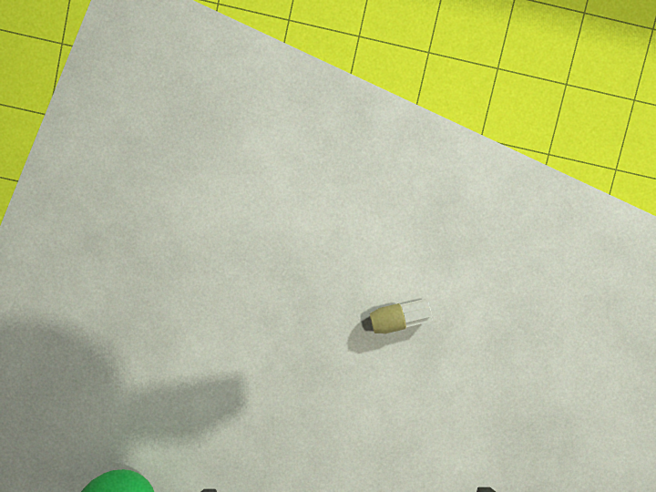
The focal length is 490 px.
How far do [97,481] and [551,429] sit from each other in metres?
0.253

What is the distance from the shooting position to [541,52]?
27.0 centimetres

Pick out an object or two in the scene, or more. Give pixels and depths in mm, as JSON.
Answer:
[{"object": "plug", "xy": [400, 316], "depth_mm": 267}]

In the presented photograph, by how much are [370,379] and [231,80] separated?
184 mm

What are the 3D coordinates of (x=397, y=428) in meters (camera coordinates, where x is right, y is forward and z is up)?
(0.040, 0.285, -0.106)

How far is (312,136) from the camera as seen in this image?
27.2 centimetres

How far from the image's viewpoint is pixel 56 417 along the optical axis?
11.13 inches

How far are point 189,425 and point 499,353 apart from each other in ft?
0.600

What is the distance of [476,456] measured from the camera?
28.7cm

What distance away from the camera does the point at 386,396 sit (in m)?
0.284

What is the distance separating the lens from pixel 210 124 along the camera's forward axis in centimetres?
27.1

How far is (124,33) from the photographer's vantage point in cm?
26.6

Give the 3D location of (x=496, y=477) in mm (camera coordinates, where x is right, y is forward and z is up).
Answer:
(98, 288, -135)

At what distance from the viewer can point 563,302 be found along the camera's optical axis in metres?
0.281

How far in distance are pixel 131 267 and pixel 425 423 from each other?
0.189 meters
